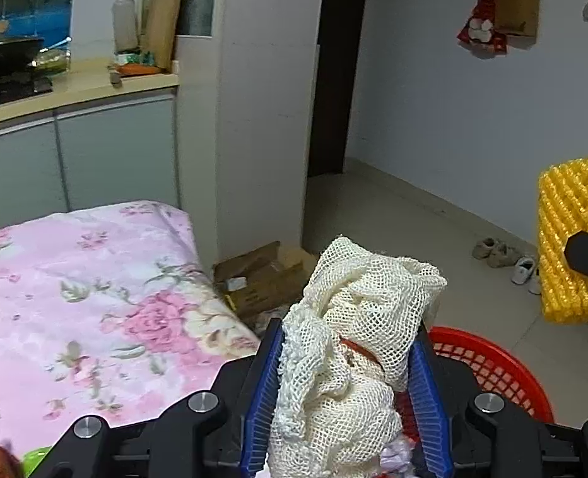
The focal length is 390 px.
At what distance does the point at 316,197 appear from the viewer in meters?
2.198

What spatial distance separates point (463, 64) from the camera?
1712mm

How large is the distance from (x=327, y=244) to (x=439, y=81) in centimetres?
106.9

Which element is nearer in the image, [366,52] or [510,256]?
[510,256]

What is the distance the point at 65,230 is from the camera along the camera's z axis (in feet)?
1.523

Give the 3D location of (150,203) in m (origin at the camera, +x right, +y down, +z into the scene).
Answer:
(-0.218, -0.052, 0.560)

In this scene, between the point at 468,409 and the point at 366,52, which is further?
the point at 366,52

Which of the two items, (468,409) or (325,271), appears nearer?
(468,409)

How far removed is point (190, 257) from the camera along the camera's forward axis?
458 mm

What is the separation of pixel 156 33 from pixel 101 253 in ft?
3.062

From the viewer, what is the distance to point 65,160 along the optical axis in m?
0.974

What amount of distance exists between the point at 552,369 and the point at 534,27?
1.451m

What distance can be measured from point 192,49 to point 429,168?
1.568m

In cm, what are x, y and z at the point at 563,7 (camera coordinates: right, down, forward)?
(116.2, -104.5, 118.7)

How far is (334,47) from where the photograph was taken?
2.089 meters

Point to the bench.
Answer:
(27, 296)

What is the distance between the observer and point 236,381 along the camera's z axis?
90 mm

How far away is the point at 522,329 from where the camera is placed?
1.298m
